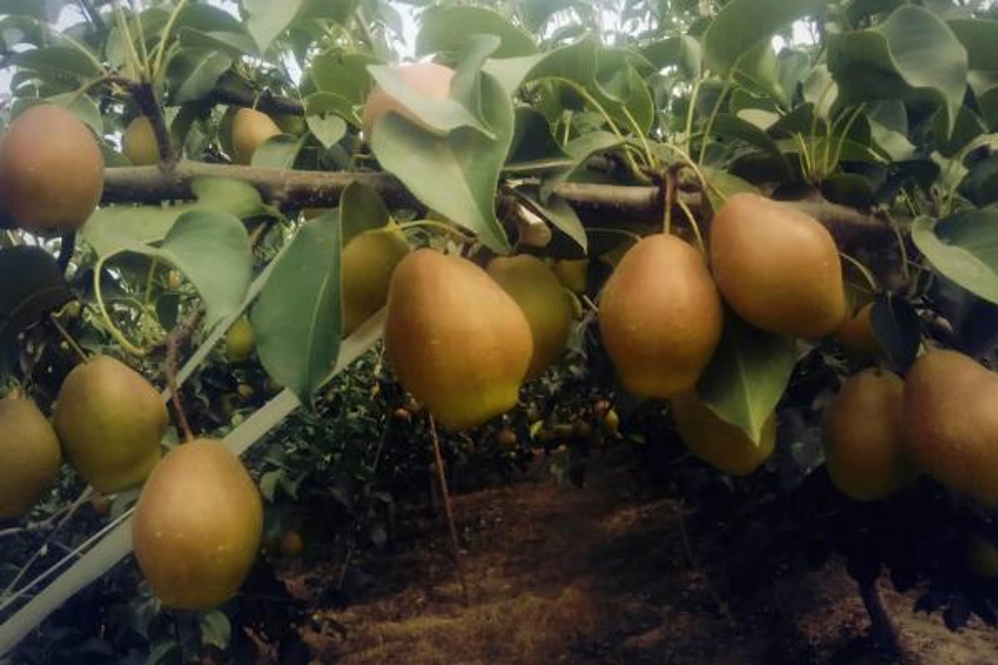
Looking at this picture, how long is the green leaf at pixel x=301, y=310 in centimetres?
The maximum extent of the green leaf at pixel x=301, y=310 is roughly 8.9 centimetres.

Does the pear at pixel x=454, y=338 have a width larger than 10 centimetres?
no

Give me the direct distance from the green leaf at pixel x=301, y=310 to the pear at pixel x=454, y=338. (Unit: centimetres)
The distance of the green leaf at pixel x=301, y=310 from the pear at pixel x=454, y=338 is about 7.9 centimetres.

